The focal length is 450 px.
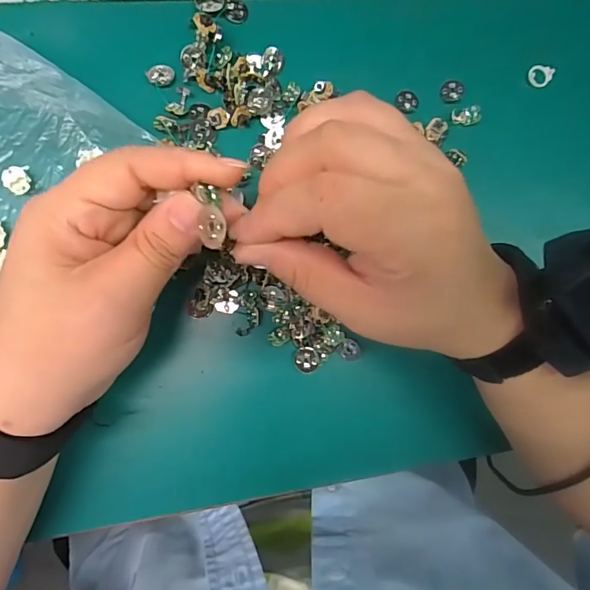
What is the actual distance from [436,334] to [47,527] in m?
0.255

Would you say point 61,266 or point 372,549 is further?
point 372,549

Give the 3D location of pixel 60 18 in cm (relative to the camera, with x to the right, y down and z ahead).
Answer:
(-13.8, -16.3, 26.3)

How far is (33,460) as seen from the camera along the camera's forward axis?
18.8 centimetres

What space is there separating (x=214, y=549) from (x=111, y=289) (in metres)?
0.194

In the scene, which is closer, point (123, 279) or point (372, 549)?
point (123, 279)

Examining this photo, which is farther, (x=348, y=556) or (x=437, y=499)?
(x=437, y=499)

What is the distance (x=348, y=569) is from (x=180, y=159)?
22.5cm

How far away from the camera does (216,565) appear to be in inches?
10.01

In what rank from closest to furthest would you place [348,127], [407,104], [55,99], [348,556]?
[348,127] → [55,99] → [348,556] → [407,104]

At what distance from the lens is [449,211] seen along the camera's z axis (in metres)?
0.147

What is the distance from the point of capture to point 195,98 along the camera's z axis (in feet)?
0.890

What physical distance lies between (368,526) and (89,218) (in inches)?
9.93

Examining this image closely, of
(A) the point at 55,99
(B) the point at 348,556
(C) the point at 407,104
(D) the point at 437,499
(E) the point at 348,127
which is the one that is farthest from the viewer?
(D) the point at 437,499

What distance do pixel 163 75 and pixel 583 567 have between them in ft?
1.231

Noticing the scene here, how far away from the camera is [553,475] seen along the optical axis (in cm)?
24.1

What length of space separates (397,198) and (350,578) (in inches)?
7.94

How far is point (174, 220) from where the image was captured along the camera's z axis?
170mm

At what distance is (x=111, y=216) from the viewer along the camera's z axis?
0.549 ft

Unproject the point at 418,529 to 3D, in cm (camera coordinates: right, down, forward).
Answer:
(8.0, 15.1, 28.7)

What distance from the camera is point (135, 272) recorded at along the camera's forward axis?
16.5 centimetres

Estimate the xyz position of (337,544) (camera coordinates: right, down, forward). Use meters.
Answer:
(0.026, 0.150, 0.268)

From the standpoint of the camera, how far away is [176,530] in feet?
0.989
